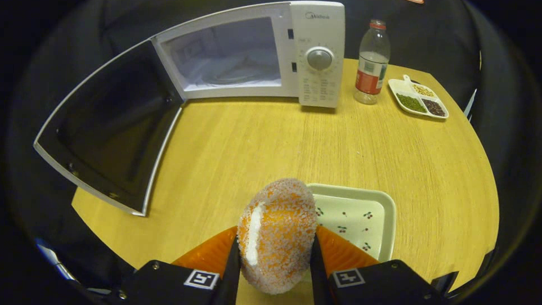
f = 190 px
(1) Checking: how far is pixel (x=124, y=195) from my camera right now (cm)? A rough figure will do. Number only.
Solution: 23
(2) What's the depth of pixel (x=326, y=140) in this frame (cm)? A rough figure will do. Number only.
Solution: 31
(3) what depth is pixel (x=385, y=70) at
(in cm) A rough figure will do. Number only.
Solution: 28
